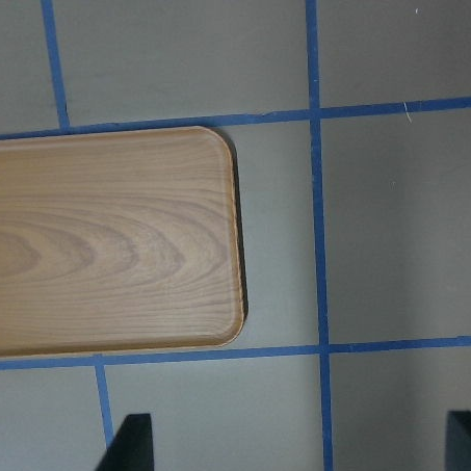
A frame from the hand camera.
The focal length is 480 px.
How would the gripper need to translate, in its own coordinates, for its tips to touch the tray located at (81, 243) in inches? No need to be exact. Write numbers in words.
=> eight inches to the left, one inch up and thirteen inches forward
